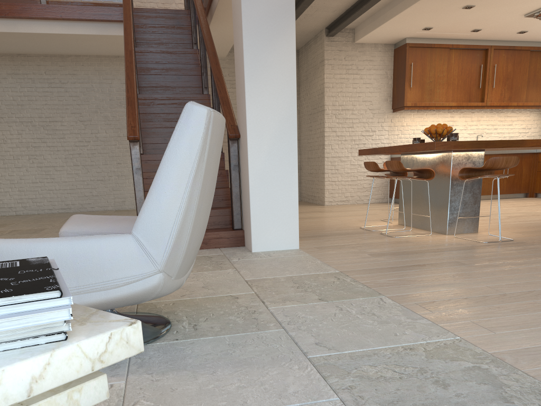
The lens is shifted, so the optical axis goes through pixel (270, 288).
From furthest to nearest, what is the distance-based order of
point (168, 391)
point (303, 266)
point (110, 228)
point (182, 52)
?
1. point (182, 52)
2. point (303, 266)
3. point (110, 228)
4. point (168, 391)

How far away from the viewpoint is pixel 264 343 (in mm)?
2011

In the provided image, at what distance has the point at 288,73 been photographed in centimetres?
388

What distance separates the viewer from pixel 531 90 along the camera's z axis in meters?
8.73

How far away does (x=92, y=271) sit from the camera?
1690 millimetres

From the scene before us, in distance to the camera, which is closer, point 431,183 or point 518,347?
point 518,347

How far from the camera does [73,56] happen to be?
8521 millimetres

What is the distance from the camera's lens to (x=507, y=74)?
27.8ft

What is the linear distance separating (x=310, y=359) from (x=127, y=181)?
8389 mm

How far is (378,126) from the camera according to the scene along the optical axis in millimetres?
8591

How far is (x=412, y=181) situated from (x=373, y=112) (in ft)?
12.4

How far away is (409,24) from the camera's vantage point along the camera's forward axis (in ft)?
23.4

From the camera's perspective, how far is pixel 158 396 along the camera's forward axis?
1566 mm

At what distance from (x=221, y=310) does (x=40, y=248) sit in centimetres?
106

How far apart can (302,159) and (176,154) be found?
27.5ft

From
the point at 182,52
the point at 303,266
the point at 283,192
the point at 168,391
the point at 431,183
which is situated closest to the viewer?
the point at 168,391

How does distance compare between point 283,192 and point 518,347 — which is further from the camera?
point 283,192

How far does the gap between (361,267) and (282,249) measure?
1.01 meters

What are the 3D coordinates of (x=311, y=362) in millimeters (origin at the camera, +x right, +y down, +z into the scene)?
(161, 289, 1810)

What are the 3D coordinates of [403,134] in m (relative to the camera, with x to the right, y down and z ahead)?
(2.53, -2.94, 8.74)

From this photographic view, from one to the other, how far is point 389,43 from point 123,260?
324 inches

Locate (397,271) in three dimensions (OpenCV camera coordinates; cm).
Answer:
(89, -12, 324)

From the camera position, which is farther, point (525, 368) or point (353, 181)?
point (353, 181)
